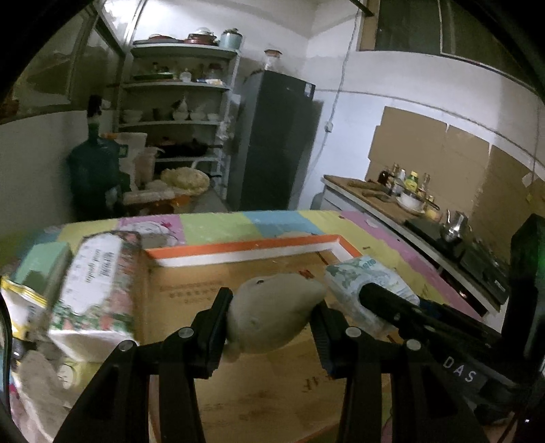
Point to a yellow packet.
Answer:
(17, 300)

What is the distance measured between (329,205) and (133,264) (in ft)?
3.936

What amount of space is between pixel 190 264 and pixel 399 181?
4.181ft

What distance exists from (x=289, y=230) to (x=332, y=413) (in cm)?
31.6

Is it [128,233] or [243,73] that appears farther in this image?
[243,73]

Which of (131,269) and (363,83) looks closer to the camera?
(131,269)

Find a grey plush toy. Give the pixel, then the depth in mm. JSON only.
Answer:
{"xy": [272, 310], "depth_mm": 90}

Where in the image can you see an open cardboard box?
(239, 282)

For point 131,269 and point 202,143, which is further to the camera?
point 202,143

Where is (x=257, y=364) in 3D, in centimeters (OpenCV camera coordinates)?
(-1.2, 11.3, 16.2)

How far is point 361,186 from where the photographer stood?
1141 millimetres

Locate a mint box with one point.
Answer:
(41, 268)

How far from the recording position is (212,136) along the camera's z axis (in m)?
1.877

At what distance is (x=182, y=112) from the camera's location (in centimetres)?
143.9

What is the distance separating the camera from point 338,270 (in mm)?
170

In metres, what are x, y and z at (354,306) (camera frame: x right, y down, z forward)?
(0.063, 0.051, 0.142)

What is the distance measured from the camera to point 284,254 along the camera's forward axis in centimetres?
30.6

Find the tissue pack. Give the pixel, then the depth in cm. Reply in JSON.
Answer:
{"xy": [353, 275], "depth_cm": 15.9}

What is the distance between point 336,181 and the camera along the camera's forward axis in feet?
3.743

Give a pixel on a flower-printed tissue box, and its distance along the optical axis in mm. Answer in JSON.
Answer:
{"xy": [98, 286], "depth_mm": 127}

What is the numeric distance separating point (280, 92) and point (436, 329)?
1929 mm

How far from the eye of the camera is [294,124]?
69.15 inches

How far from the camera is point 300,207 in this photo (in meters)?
2.359
